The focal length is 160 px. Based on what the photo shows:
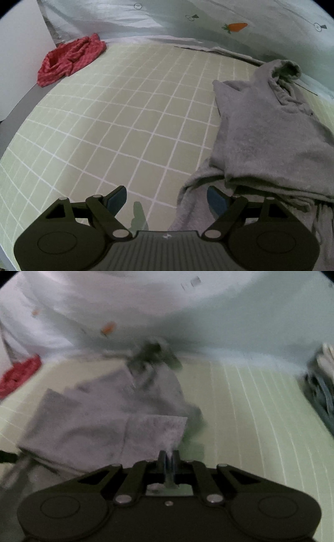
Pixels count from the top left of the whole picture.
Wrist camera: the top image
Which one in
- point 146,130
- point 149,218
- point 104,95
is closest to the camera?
point 149,218

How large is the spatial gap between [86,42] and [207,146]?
59.2cm

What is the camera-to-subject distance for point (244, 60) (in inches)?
15.56

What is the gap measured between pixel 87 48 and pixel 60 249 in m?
0.595

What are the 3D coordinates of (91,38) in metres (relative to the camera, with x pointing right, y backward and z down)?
(-0.325, -0.434, -0.443)

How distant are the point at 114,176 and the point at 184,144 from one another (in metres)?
0.110

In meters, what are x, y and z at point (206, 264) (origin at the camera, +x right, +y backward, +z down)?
(0.011, -0.041, 0.039)

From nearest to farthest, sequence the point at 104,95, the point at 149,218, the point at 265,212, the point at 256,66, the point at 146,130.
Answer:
the point at 265,212 → the point at 149,218 → the point at 146,130 → the point at 104,95 → the point at 256,66

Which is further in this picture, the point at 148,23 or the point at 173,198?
the point at 148,23

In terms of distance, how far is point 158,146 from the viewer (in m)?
0.224

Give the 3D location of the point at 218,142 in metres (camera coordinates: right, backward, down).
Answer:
(0.061, -0.202, -0.010)

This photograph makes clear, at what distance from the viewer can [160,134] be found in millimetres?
236

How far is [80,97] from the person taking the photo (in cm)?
29.2

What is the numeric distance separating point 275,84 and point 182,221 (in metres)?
0.353

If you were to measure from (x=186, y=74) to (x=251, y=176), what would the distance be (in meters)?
0.271

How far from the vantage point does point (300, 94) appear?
11.02 inches

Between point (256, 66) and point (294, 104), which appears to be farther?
point (256, 66)

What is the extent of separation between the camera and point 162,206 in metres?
0.177

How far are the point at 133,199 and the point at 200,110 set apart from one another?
0.183 meters

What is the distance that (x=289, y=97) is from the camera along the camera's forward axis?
25.4 centimetres

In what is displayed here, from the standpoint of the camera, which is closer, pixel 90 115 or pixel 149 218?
pixel 149 218

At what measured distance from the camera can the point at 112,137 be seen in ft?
0.764

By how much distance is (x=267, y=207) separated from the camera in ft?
0.250
